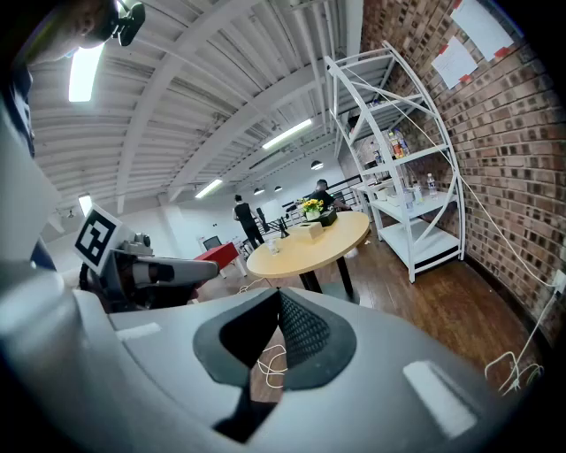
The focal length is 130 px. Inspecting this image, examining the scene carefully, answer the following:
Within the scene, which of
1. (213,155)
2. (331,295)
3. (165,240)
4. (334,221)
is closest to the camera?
(334,221)

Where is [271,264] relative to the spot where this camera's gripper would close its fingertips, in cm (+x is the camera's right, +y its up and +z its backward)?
(-5.4, -18.2, -62.1)

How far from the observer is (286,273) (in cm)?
57.9

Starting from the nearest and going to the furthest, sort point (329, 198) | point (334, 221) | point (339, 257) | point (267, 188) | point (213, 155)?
point (339, 257)
point (334, 221)
point (329, 198)
point (213, 155)
point (267, 188)

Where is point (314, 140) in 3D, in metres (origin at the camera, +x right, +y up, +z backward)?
(1.090, 2.865, -4.149)

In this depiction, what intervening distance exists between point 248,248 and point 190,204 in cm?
289.8

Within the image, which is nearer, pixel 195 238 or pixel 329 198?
pixel 329 198

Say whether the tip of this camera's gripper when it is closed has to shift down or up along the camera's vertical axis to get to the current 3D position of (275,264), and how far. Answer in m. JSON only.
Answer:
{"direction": "down", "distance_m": 0.173}

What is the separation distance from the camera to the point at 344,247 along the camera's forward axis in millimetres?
573

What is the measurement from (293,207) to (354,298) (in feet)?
8.990

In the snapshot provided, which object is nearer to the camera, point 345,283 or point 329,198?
point 345,283

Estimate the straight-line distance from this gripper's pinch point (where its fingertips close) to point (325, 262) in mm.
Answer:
491

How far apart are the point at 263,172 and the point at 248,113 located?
305.1 cm

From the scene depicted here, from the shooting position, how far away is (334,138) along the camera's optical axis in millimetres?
4035

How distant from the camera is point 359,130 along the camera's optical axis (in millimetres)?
922

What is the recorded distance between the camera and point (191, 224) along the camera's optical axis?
13.549 feet

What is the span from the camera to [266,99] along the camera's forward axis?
5.414 feet

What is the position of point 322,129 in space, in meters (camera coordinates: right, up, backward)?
(1.192, 2.824, -3.490)

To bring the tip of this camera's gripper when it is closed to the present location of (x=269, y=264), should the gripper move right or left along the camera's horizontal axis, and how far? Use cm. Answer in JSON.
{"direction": "left", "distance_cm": 7.1}

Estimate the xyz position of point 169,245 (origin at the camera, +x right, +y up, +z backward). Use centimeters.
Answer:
(-336.6, -66.9, -325.3)

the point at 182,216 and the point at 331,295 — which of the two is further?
the point at 182,216

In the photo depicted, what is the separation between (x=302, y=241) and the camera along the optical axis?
0.896 m

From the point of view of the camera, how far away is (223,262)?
204.9 cm

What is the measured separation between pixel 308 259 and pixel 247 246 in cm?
299.8

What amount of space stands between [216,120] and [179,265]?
9.093ft

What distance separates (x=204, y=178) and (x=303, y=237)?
4418 mm

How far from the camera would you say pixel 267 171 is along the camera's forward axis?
15.870 ft
